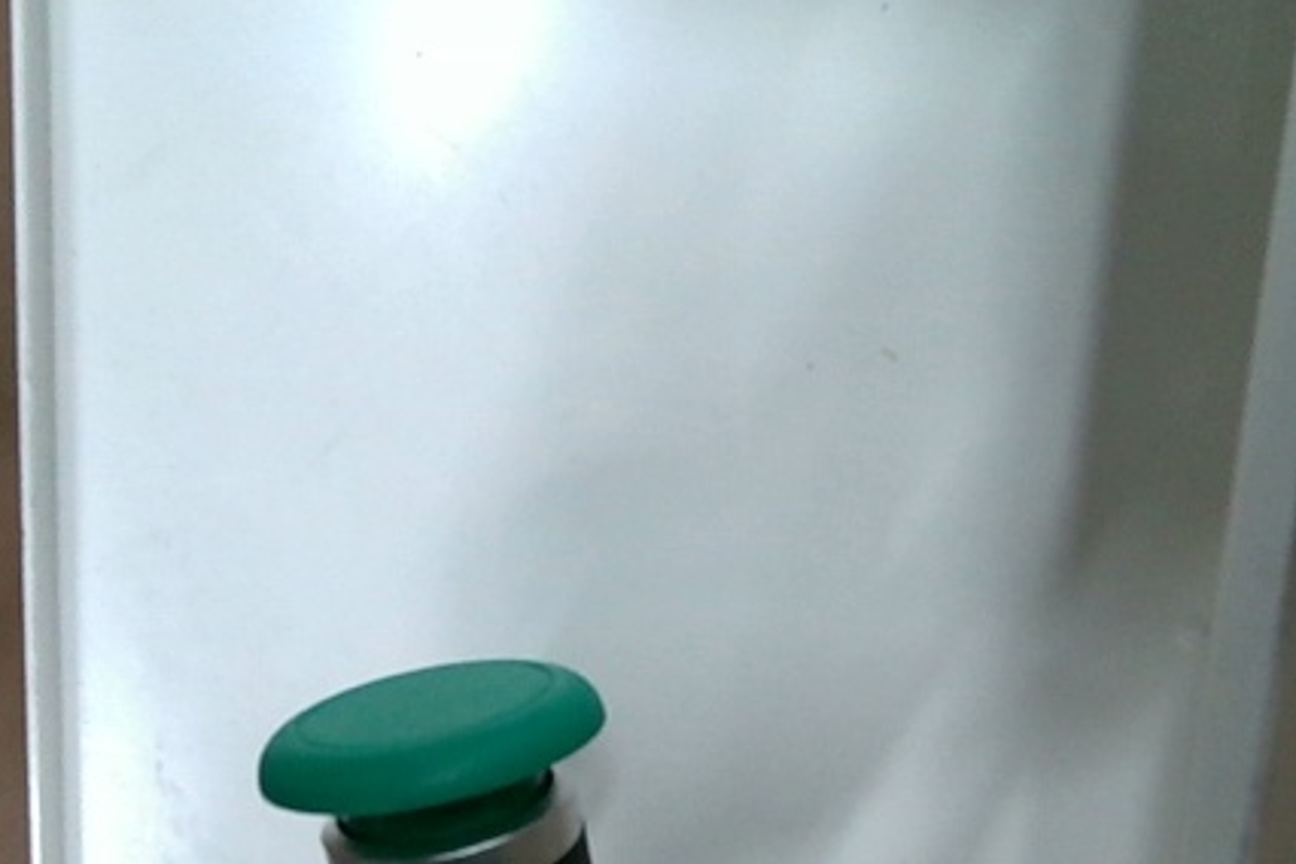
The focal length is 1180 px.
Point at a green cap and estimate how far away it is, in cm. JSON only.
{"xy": [436, 756], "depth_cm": 12.9}
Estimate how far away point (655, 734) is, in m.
0.195
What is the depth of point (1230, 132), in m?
0.178
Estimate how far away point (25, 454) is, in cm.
17.9
